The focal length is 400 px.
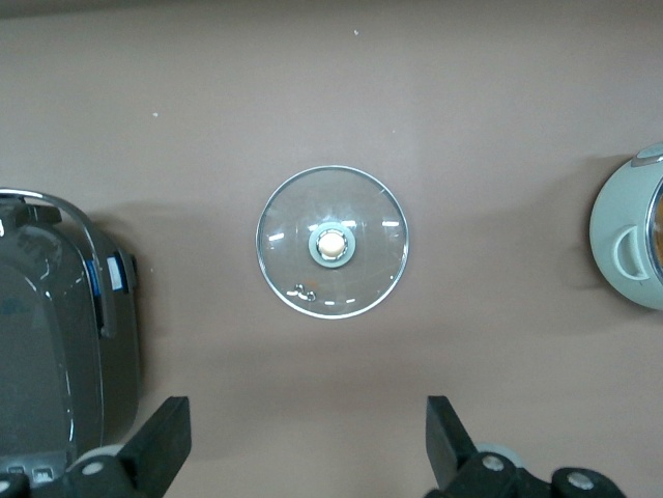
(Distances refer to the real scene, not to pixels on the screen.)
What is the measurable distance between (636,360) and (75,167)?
3.122 ft

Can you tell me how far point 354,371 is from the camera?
0.645 metres

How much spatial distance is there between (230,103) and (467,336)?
52.8cm

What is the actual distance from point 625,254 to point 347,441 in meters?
0.491

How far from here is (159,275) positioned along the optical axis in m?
0.640

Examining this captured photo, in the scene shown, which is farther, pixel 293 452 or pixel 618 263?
pixel 293 452

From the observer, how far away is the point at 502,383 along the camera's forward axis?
0.644 meters

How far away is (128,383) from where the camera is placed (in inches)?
22.11

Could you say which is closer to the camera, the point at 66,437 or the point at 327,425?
the point at 66,437

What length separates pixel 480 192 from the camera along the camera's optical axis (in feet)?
2.076

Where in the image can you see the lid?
[333,242]

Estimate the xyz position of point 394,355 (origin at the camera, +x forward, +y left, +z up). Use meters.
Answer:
(0.644, -0.095, -0.163)

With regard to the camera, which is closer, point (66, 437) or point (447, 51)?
point (66, 437)

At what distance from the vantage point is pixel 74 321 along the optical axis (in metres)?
0.467

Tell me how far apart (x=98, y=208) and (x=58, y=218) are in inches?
4.46

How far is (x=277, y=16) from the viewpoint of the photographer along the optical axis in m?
0.624

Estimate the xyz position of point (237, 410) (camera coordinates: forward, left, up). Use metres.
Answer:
(0.648, 0.157, -0.254)

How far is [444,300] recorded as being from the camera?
64.0 cm
